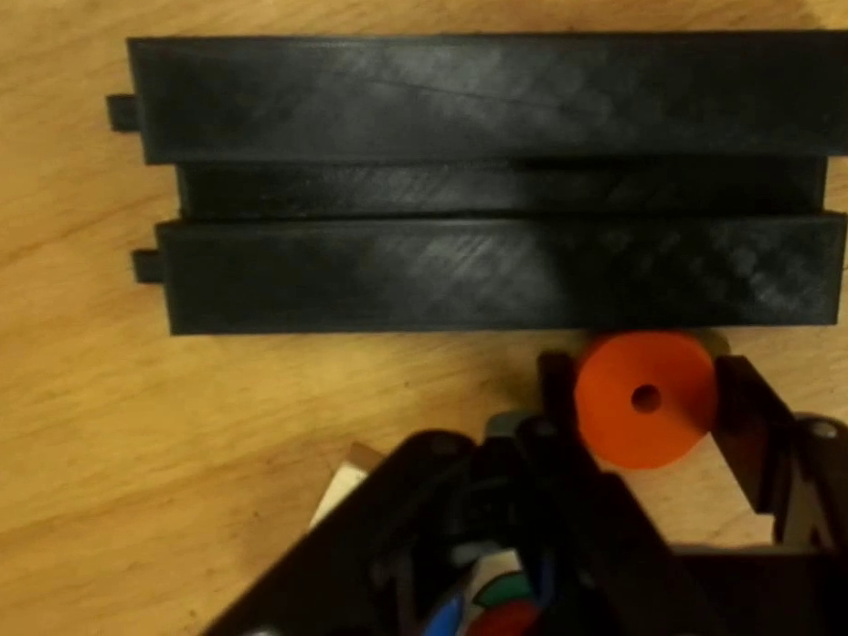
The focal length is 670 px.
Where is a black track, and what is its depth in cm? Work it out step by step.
Position in the image: (503, 184)
Edges: (181, 191), (823, 184)
Span in pixels = √((823 − 181)² + (191 − 184)²) = 642 px
Real span ≈ 14.7 cm
Distance = focal length × real span / span in pixels = 670 × 14.7 / 642 = 15.3 cm
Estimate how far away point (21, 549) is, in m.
0.180
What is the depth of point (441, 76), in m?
0.138
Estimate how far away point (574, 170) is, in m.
0.153
